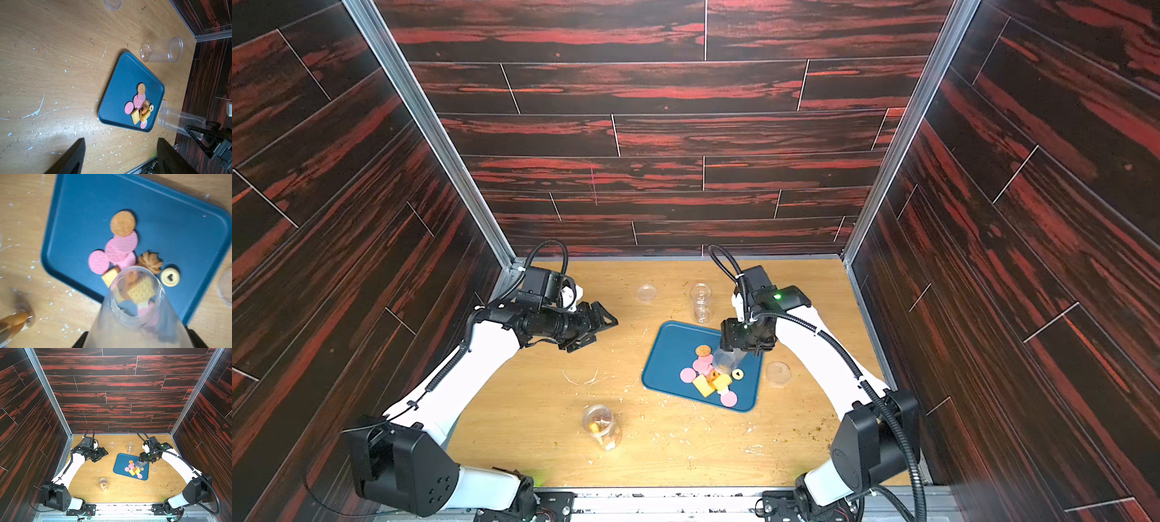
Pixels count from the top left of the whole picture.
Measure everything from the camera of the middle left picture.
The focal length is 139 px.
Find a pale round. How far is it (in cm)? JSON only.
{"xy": [170, 276], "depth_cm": 23.4}
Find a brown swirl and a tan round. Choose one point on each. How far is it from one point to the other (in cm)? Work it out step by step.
Brown swirl: at (150, 262), depth ≈ 23.4 cm
Tan round: at (122, 223), depth ≈ 23.5 cm
Difference in the image plane ≈ 7.7 cm
Depth difference = 23.5 - 23.4 = 0.1 cm
Distance = sqrt(difference in the image plane^2 + depth difference^2) = sqrt(7.7^2 + 0.1^2) = 7.7 cm
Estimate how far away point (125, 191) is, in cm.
23.3
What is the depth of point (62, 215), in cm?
26.9
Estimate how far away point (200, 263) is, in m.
0.223
